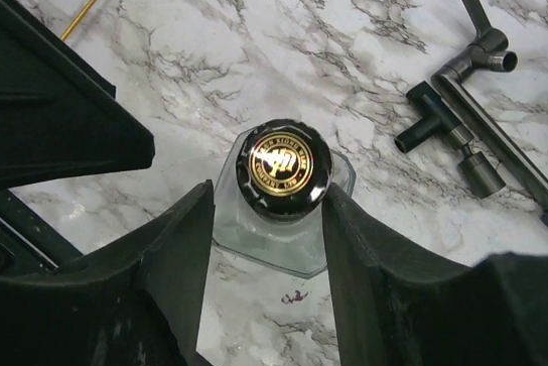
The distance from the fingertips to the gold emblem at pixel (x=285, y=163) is 41 millimetres.
